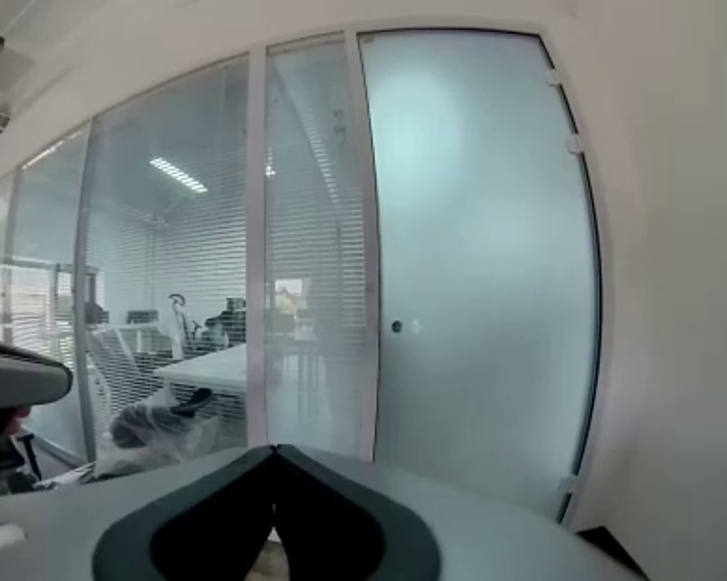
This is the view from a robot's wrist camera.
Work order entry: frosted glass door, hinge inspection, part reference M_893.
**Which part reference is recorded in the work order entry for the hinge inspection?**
M_893

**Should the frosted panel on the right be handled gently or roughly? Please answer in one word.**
Gently

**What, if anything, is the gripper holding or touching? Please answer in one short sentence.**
The gripper does not appear to be holding anything.

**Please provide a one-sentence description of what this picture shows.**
The picture, taken from above a dark gripper, shows a frosted glass door beside glass partitions with blinds, through which an office with a white table and other furniture is visible.

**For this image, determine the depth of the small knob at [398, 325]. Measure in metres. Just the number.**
1.01

